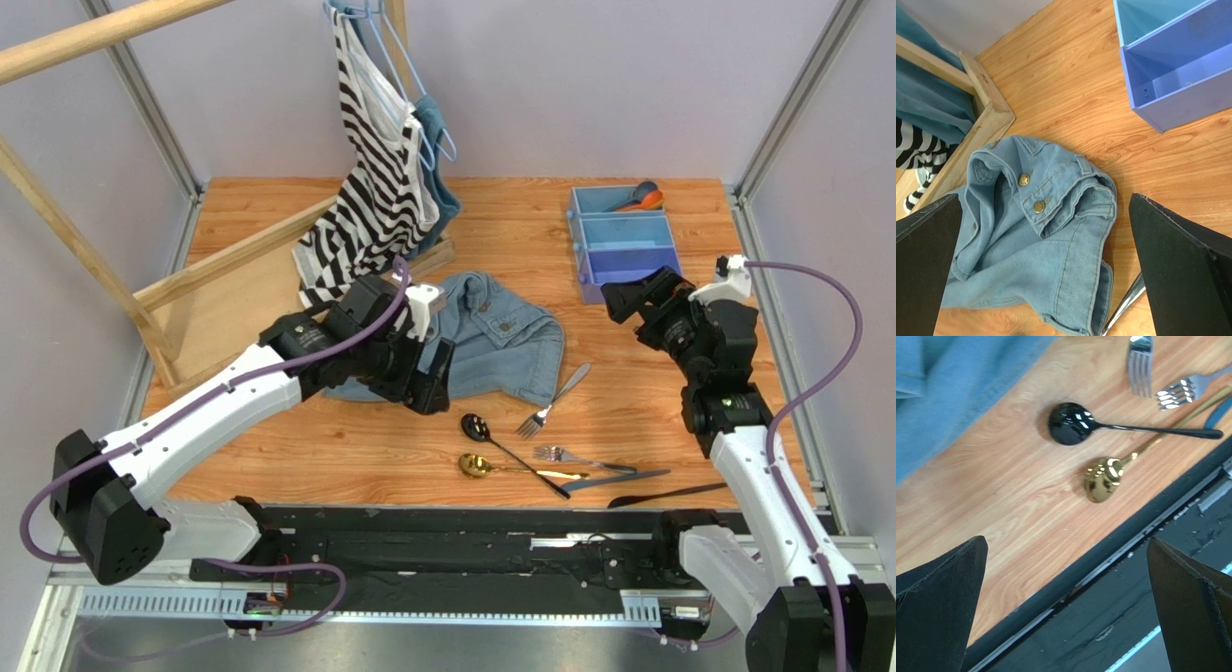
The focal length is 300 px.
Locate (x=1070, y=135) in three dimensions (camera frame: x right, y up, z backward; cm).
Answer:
(0.8, 4.7, -43.5)

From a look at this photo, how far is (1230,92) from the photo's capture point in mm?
283

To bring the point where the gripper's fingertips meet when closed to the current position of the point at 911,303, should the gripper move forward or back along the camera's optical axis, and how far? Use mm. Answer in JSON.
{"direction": "back", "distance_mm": 56}

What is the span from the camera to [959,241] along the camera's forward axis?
46.7 centimetres

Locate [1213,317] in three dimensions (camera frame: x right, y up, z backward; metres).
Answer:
(0.037, -0.037, -0.077)

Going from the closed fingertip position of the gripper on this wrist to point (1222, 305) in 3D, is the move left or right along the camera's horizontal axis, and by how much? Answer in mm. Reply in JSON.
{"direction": "right", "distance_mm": 47}

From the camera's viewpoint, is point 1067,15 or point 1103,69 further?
point 1067,15

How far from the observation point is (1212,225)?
0.291 metres

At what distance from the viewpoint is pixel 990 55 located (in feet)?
2.108

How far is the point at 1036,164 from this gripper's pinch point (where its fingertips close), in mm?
276

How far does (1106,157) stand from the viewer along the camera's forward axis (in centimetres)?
38.5

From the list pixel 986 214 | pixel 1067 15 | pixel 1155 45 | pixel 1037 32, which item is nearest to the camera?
pixel 1155 45

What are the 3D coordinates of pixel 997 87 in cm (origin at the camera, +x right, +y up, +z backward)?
(-13.4, 16.2, -59.3)

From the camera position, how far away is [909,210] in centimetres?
58.2

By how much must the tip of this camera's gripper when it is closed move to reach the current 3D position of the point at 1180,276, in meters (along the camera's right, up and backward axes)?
(0.046, -0.017, 0.054)

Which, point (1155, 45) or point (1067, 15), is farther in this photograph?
point (1067, 15)

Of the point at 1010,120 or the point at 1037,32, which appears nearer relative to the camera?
the point at 1010,120

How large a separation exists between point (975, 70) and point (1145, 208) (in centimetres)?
54.1

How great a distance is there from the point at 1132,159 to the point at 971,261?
0.267 meters

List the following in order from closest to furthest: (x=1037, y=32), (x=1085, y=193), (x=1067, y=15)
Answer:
(x=1085, y=193)
(x=1067, y=15)
(x=1037, y=32)

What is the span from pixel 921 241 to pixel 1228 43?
0.350 metres

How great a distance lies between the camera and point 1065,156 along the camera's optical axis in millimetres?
397

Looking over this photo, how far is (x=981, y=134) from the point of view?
0.505 meters

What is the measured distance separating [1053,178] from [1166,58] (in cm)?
18.8

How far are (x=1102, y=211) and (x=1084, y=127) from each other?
5.34 inches

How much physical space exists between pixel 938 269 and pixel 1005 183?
34.9 centimetres

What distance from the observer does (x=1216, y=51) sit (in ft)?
1.086
